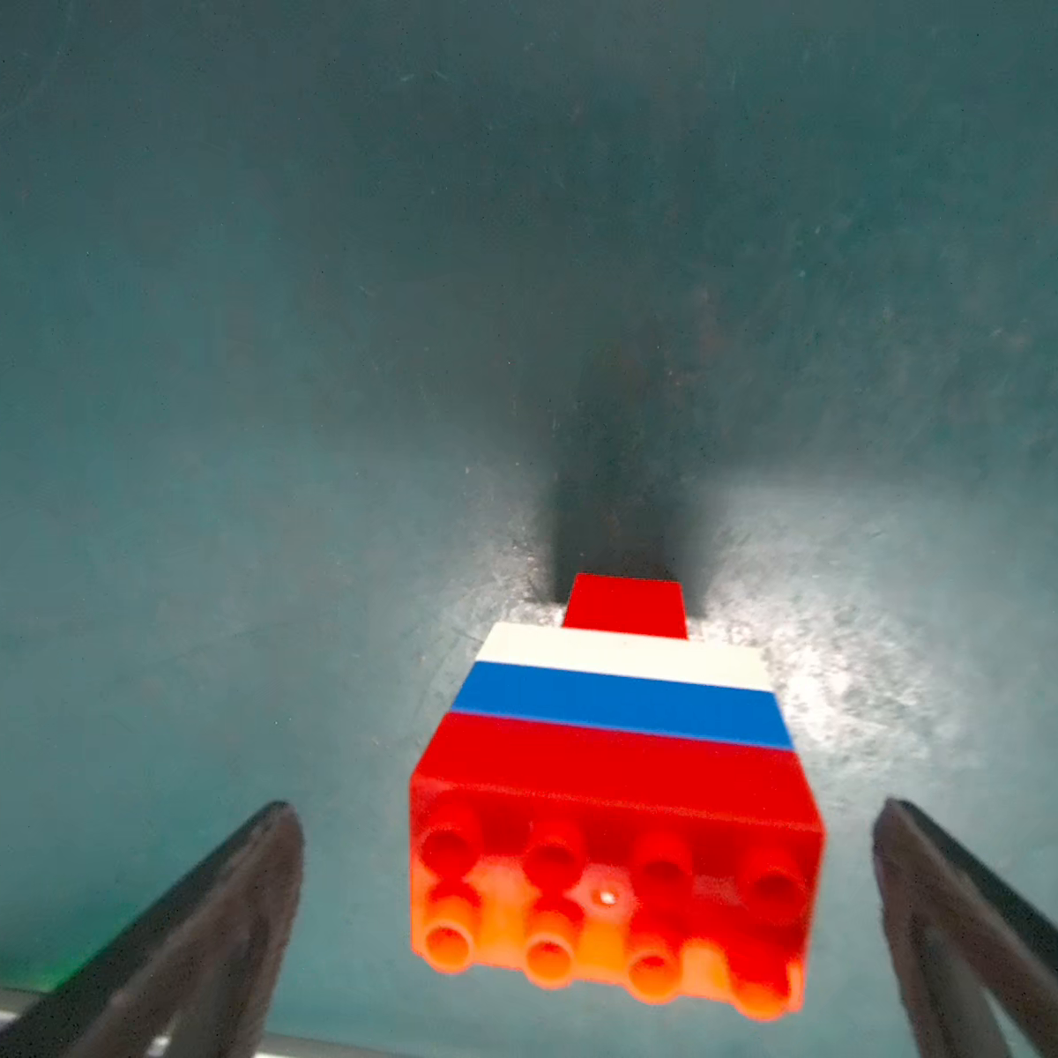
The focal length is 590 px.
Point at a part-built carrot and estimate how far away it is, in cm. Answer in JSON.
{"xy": [618, 788], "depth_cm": 9.1}
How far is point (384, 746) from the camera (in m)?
0.20
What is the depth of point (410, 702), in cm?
19.7
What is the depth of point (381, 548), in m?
0.19
